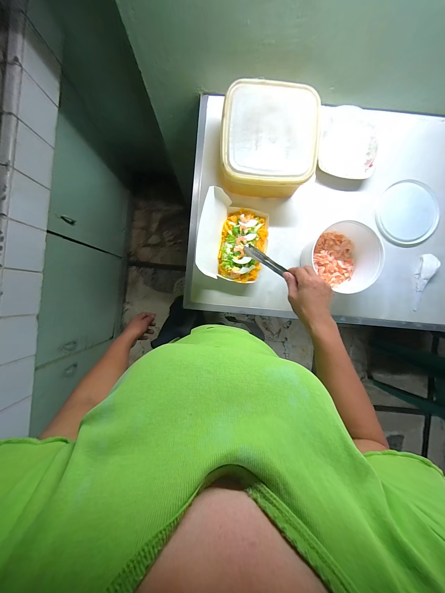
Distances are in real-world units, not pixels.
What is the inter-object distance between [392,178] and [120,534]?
812 millimetres

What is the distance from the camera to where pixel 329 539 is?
0.458 feet

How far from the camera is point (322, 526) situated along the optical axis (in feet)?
0.472

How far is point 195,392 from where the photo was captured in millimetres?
212

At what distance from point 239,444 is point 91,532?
0.103 metres

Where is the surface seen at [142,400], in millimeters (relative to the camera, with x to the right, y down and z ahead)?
(-72, 94, 197)

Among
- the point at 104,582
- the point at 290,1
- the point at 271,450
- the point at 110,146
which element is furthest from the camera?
the point at 110,146

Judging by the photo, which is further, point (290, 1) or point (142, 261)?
point (142, 261)

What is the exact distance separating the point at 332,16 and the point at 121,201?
3.264 feet

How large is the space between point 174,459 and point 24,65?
0.824 meters

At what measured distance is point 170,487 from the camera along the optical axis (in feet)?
0.490

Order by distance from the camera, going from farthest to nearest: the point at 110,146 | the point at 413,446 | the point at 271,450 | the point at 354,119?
the point at 413,446, the point at 110,146, the point at 354,119, the point at 271,450

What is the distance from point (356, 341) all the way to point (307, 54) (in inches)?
48.66

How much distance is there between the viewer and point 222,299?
0.599 m

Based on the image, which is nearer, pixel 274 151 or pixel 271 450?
pixel 271 450

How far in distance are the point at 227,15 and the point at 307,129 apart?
0.249 m

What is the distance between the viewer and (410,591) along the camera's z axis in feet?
0.417

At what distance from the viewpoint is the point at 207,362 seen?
241 millimetres

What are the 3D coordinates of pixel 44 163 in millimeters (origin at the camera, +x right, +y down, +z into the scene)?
(-451, -339, 554)

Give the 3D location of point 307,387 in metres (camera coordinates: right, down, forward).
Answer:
(0.091, 0.098, 0.235)

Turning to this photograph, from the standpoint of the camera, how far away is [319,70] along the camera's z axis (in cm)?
49.1

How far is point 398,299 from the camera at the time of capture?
580 millimetres

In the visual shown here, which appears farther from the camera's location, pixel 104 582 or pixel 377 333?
pixel 377 333
